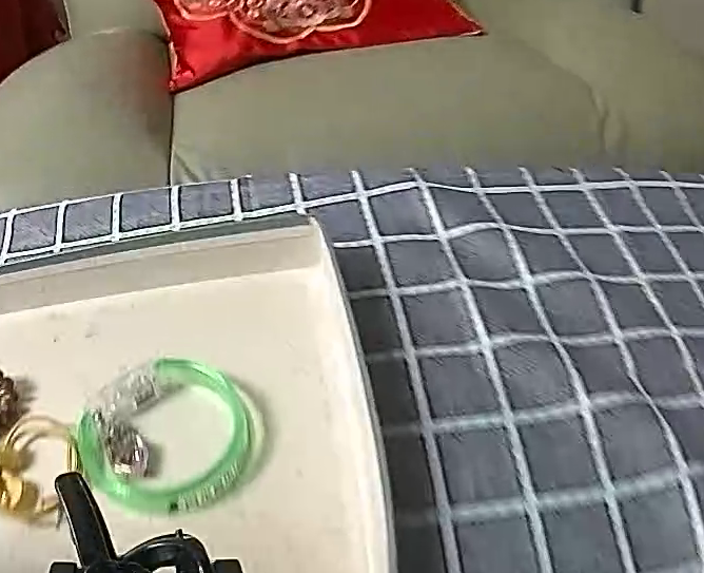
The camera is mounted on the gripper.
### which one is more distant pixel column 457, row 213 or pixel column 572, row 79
Pixel column 572, row 79

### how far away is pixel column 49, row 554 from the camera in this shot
Approx. 227mm

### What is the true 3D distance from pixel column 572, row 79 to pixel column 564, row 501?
Approx. 606mm

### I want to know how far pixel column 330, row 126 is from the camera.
Approx. 663mm

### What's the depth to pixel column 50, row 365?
Approx. 304mm

